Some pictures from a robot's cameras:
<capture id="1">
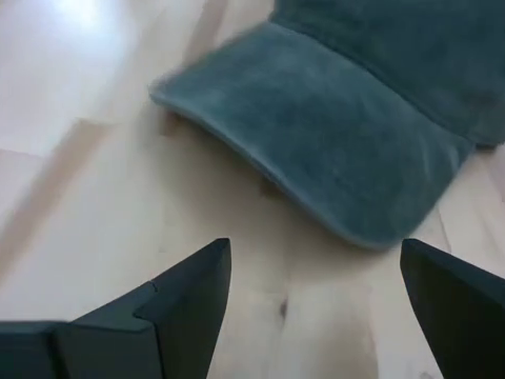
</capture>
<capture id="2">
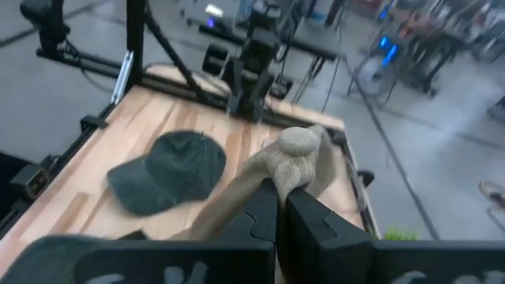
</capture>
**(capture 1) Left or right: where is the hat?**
right

